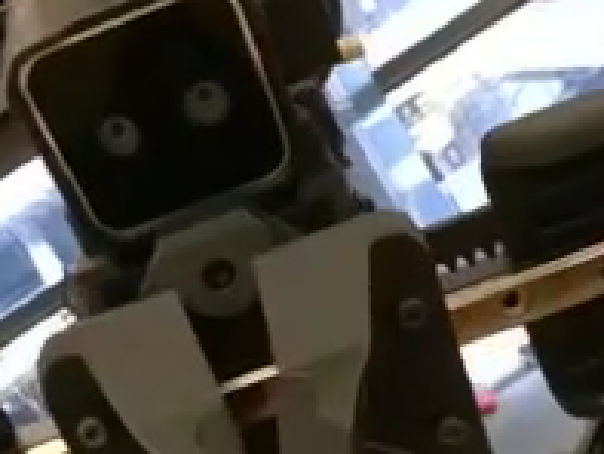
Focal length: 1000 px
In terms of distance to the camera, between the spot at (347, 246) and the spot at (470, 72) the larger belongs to the spot at (470, 72).
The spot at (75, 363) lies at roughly 17.3 cm from the camera.
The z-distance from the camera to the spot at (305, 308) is 16.9 cm.
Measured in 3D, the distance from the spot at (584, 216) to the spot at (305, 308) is 5.9 cm.
